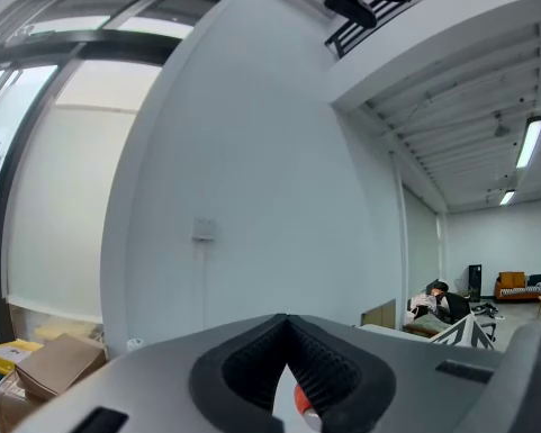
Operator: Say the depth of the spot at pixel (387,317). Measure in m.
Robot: 1.134 metres
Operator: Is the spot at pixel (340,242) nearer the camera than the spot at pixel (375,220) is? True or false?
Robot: true
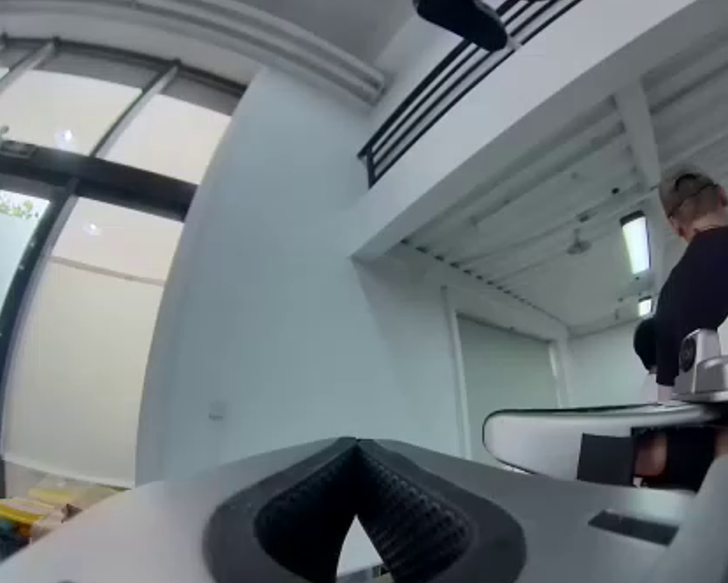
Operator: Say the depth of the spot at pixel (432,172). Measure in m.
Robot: 1.480 metres
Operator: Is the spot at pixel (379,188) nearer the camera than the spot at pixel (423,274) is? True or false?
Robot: true
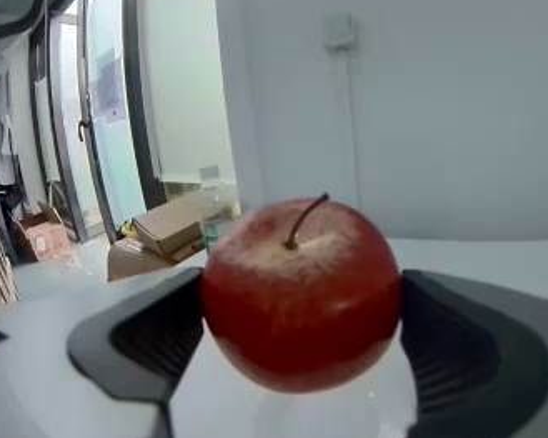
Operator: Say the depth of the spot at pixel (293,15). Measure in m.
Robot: 0.502 metres
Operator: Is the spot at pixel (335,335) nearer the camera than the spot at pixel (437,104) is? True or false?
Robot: true
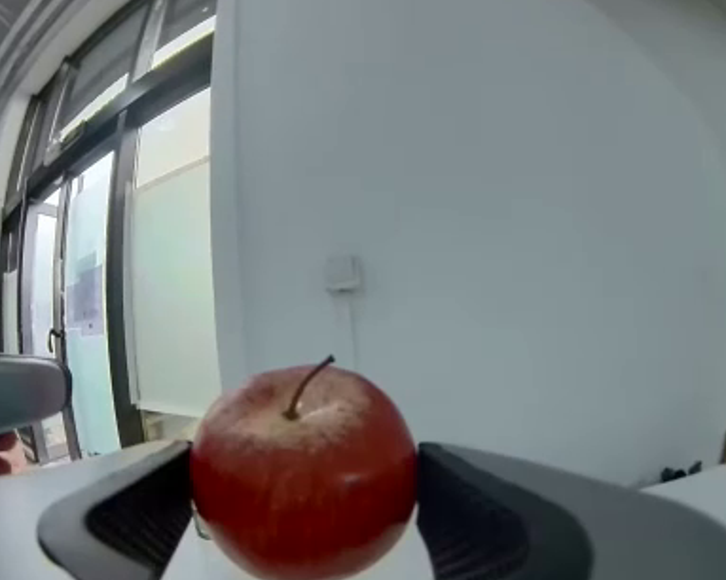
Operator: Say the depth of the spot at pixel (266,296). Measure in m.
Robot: 0.690 metres
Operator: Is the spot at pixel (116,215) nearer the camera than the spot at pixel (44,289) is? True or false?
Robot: true
